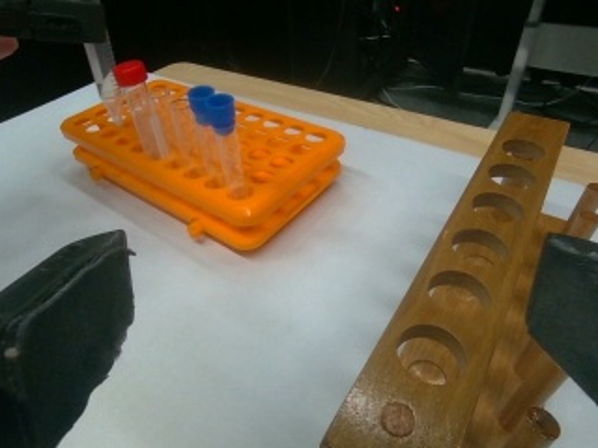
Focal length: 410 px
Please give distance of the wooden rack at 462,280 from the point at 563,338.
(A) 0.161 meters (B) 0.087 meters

(B) 0.087 meters

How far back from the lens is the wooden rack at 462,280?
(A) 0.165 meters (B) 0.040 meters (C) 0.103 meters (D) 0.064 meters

(A) 0.165 meters

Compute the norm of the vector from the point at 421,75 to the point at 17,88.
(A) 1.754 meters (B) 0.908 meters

(A) 1.754 meters

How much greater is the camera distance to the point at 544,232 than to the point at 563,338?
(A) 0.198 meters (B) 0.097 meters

(A) 0.198 meters

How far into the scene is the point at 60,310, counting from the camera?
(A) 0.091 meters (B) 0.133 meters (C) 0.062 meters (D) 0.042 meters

(C) 0.062 meters

